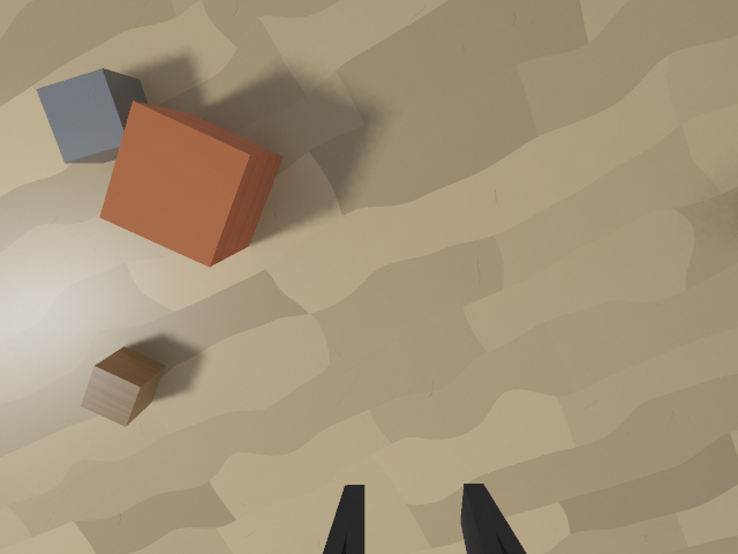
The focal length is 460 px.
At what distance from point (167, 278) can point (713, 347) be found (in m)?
0.276

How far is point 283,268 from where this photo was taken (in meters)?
0.236

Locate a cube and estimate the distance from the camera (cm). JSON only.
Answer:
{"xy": [188, 184], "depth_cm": 18.0}

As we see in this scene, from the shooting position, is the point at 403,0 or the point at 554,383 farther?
the point at 554,383

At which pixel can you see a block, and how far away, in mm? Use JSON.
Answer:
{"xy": [90, 113], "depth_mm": 197}

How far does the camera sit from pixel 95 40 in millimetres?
217

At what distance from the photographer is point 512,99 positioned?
0.208m

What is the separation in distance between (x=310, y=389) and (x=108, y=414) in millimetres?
102

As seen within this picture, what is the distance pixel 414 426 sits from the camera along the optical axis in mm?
251

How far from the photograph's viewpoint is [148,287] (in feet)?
0.801

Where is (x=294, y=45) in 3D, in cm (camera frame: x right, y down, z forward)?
(-3.4, -10.5, 21.0)

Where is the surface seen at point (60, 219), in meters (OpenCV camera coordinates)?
(-0.159, -0.029, 0.239)

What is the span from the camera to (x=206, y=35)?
0.695 ft

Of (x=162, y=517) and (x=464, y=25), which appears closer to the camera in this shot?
(x=464, y=25)

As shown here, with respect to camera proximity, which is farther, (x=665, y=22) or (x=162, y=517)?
(x=162, y=517)

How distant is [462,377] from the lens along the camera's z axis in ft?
0.793

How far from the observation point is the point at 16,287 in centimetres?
25.1

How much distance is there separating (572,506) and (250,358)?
193mm

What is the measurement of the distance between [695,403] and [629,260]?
84 millimetres
